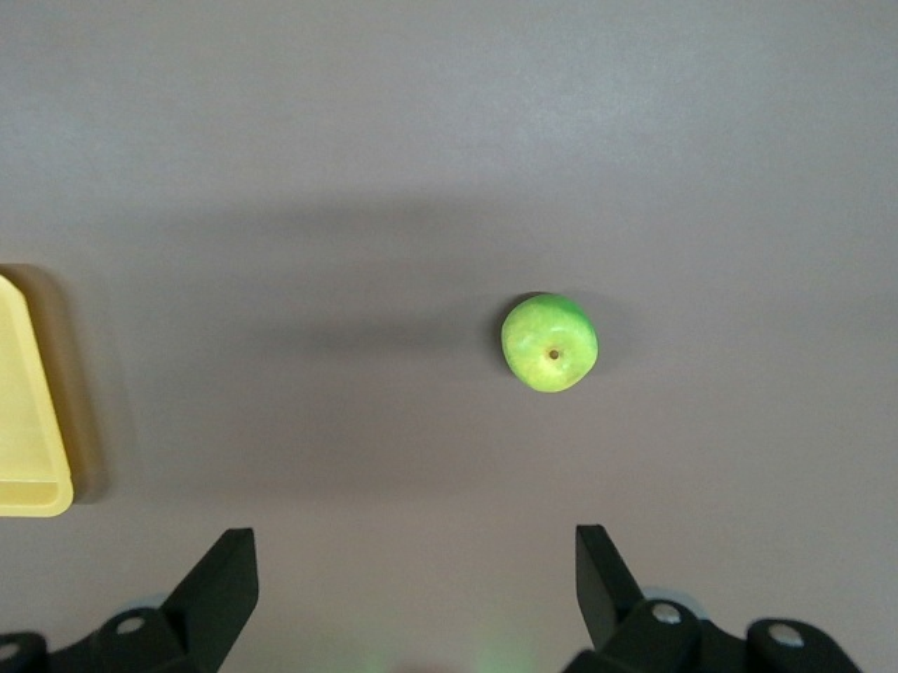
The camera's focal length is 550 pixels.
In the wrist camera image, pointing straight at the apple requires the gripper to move up.
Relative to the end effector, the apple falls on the right.
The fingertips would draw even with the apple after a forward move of 0.283 m.
